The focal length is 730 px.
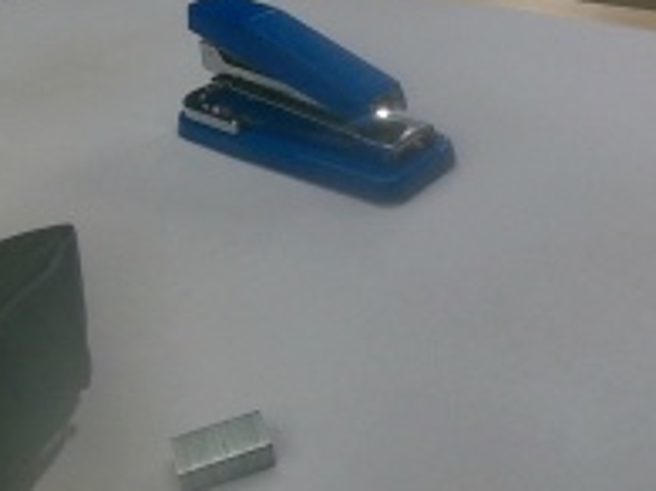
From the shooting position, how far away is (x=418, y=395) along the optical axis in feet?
0.663

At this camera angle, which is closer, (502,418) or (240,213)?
(502,418)

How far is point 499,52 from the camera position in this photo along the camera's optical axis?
409 mm

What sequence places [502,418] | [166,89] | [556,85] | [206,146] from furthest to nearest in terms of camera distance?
[166,89]
[556,85]
[206,146]
[502,418]

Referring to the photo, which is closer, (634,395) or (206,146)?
(634,395)

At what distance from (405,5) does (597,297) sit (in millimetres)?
323

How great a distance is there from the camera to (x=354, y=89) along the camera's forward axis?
28.9cm

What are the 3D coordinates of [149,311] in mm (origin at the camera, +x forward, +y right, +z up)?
(244, -58, -21)

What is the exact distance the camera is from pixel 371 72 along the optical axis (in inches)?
11.60

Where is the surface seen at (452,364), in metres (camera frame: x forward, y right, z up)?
(0.210, 0.036, -0.034)

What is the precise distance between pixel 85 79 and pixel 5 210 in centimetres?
14.4

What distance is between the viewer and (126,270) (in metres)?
0.263

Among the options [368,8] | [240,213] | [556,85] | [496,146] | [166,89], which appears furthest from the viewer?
[368,8]

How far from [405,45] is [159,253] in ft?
0.742

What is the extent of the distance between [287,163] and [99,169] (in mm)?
88

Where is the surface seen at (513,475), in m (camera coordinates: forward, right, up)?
(0.178, 0.045, -0.055)

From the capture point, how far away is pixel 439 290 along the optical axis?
0.239 m

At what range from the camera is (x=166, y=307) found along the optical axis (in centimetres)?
24.4

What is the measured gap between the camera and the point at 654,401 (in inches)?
7.55

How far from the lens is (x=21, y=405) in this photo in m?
0.073

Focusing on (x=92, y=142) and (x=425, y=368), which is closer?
(x=425, y=368)

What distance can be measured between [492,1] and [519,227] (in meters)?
0.354
